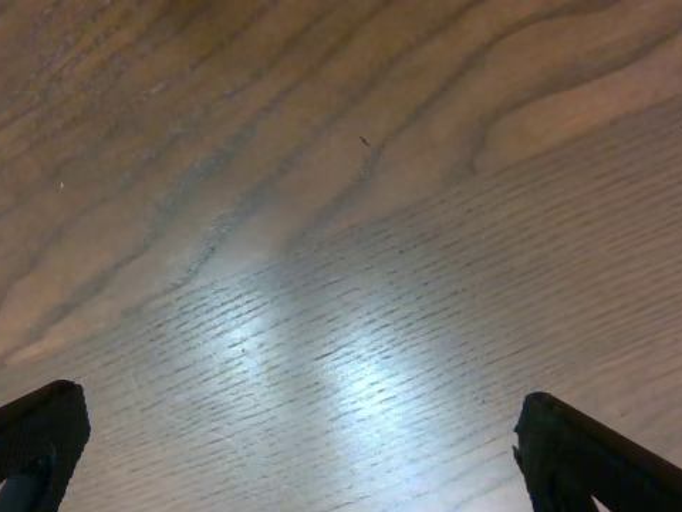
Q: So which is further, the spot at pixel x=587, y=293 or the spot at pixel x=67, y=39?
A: spot at pixel x=587, y=293
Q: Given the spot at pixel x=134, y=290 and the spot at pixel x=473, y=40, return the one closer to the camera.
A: spot at pixel x=473, y=40
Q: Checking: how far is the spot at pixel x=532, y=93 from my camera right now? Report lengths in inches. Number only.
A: 6.6
